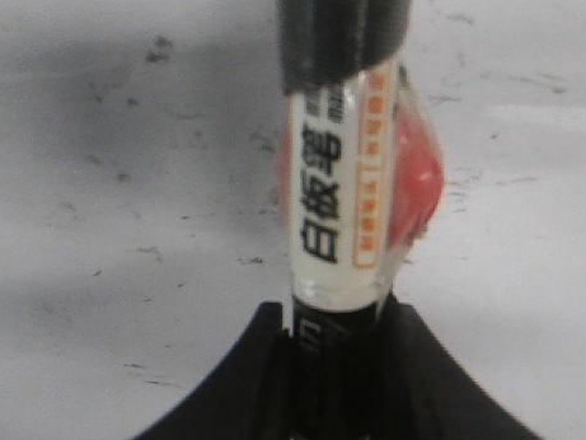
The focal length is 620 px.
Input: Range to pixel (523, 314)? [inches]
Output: 7.0 in or so.
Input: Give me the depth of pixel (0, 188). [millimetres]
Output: 167 mm.
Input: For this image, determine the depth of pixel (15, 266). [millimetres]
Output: It's 192 mm away.
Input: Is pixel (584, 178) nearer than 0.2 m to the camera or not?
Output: yes
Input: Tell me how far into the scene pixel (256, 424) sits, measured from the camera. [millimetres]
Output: Somewhere near 78 mm.
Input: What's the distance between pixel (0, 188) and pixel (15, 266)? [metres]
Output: Looks like 0.033 m.
